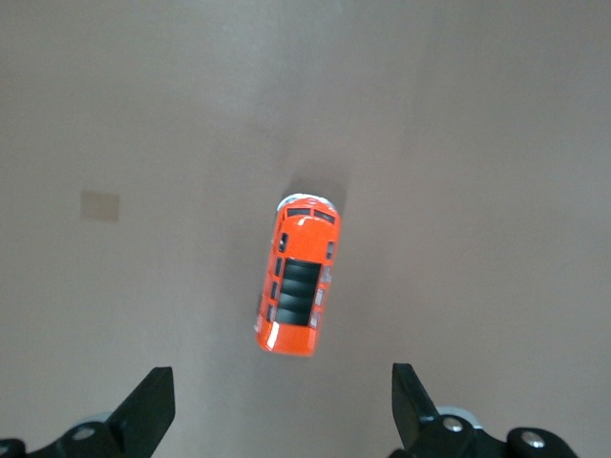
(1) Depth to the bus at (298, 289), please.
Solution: Close to 271 mm.
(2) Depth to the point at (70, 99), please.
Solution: Close to 275 mm.
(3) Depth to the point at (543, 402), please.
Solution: Close to 373 mm.
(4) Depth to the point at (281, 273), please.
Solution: Close to 270 mm.
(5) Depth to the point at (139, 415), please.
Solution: Close to 120 mm.
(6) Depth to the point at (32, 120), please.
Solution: Close to 275 mm.
